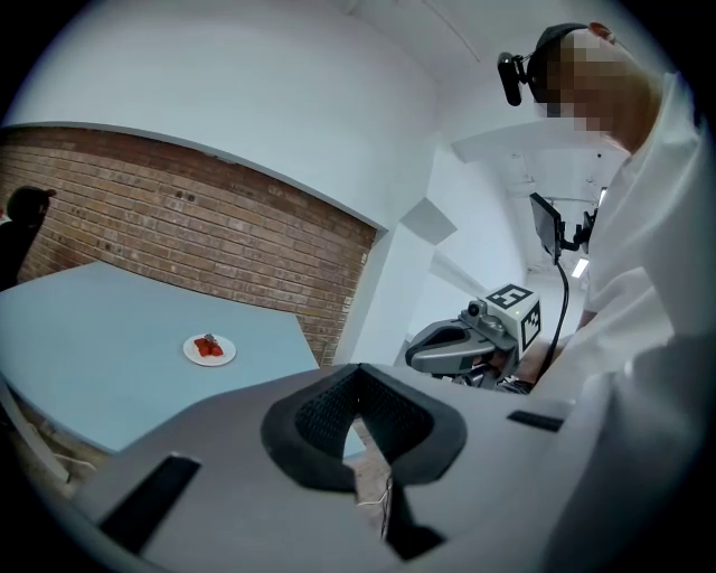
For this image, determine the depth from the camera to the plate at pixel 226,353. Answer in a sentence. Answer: In camera coordinates, the plate at pixel 226,353 has a depth of 16.1 in.
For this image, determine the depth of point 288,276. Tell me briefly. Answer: In camera coordinates, point 288,276 has a depth of 35.5 in.
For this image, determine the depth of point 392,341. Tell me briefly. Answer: In camera coordinates, point 392,341 has a depth of 45.0 in.
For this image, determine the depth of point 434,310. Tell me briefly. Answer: In camera coordinates, point 434,310 has a depth of 60.0 in.
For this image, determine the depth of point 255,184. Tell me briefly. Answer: In camera coordinates, point 255,184 has a depth of 27.9 in.
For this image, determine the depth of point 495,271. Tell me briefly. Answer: In camera coordinates, point 495,271 has a depth of 78.8 in.
